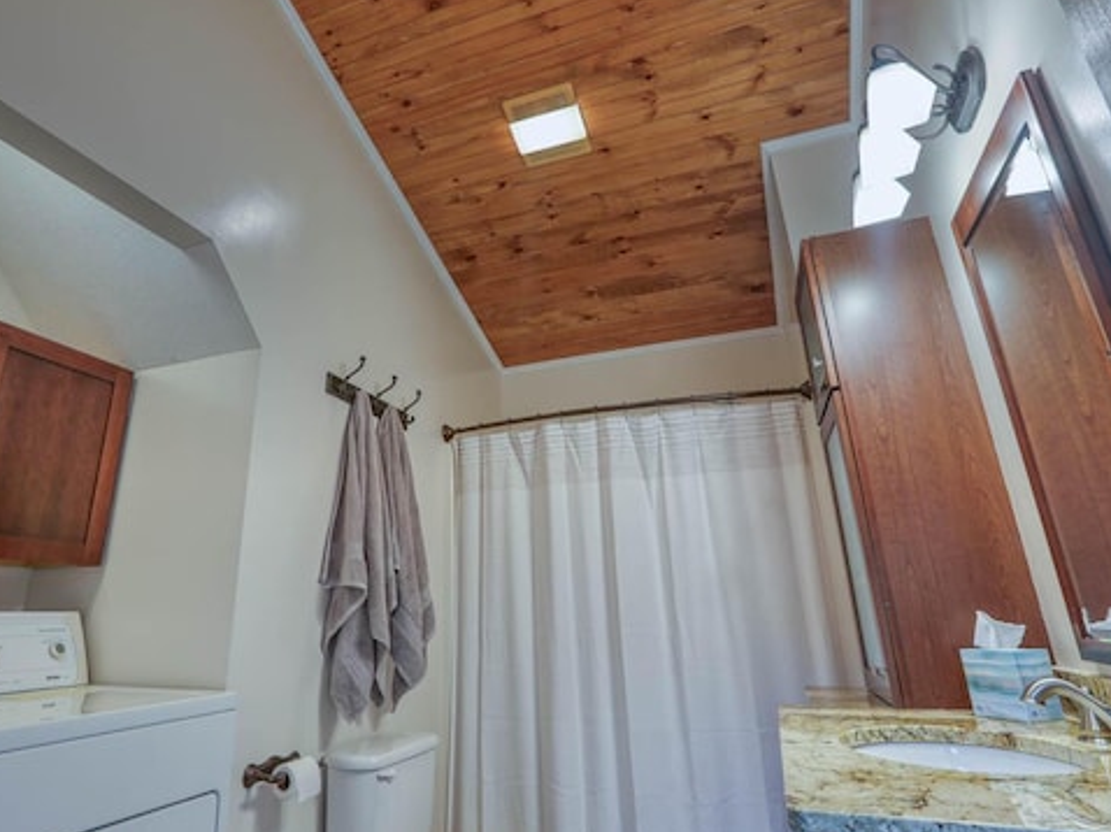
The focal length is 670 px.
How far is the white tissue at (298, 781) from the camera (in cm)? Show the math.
Opposite edges: (301, 756), (301, 803)
Physical span ≈ 10.9 cm
Span in pixels = 803 - 756 = 47 px
Distance from the camera = focal length · physical span / span in pixels = 670 · 10.9 / 47 = 155.4 cm
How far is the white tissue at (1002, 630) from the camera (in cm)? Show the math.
Opposite edges: (973, 630), (1026, 630)
Physical span ≈ 10.6 cm
Span in pixels = 1026 - 973 = 53 px
Distance from the camera = focal length · physical span / span in pixels = 670 · 10.6 / 53 = 134.0 cm
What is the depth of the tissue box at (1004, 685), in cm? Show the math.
Opposite edges: (962, 669), (1053, 670)
Physical span ≈ 17.4 cm
Span in pixels = √((1053 - 962)² + (670 - 669)²) = 91 px
Distance from the camera = focal length · physical span / span in pixels = 670 · 17.4 / 91 = 128.1 cm
